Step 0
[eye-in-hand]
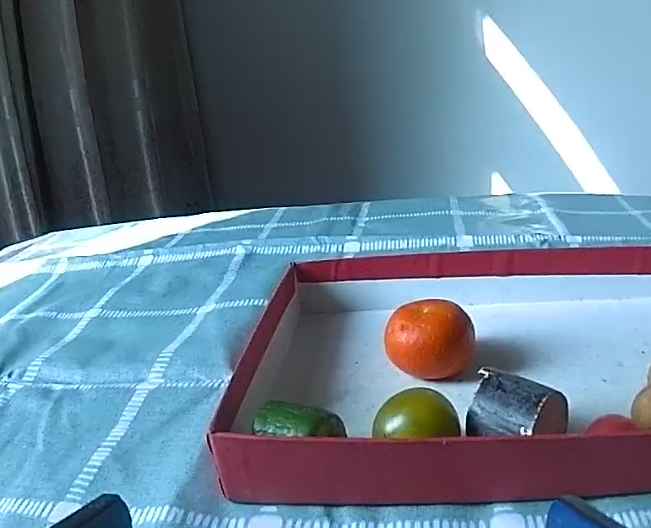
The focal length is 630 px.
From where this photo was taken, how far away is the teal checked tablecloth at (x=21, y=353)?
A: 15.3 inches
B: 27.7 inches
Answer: A: 15.3 inches
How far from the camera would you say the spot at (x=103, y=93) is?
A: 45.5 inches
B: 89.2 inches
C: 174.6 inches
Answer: A: 45.5 inches
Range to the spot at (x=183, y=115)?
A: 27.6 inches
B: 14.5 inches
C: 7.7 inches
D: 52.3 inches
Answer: D: 52.3 inches
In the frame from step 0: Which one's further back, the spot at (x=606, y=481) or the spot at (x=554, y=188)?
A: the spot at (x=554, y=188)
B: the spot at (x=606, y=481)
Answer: A: the spot at (x=554, y=188)
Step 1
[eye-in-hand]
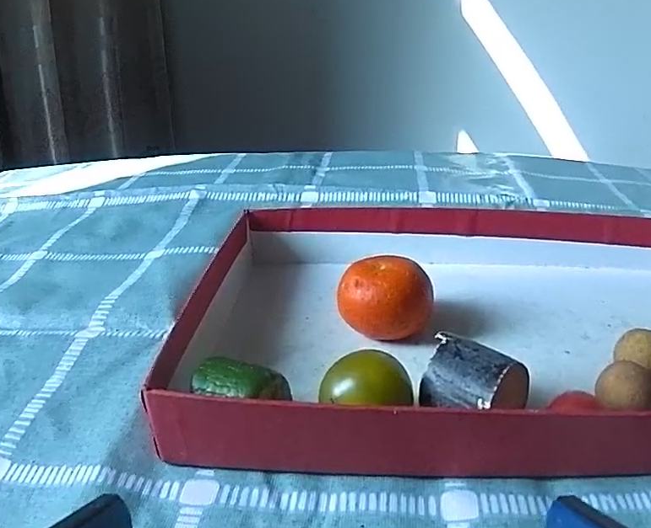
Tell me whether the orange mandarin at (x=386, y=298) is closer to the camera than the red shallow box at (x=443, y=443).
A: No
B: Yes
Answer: A: No
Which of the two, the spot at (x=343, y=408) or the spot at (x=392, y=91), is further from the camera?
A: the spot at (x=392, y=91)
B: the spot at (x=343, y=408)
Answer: A: the spot at (x=392, y=91)
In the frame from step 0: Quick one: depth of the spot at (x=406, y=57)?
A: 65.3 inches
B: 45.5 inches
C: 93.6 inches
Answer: B: 45.5 inches
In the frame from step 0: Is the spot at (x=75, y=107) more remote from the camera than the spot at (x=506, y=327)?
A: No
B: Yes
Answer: B: Yes
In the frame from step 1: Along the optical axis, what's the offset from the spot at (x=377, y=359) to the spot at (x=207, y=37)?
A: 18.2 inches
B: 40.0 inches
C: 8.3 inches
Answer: B: 40.0 inches
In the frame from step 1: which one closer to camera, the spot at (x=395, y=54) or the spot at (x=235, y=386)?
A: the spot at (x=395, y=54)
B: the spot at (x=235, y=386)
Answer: B: the spot at (x=235, y=386)
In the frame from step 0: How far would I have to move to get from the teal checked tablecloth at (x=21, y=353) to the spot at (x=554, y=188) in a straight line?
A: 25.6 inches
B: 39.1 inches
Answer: B: 39.1 inches
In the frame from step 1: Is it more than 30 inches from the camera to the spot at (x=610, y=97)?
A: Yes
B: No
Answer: A: Yes
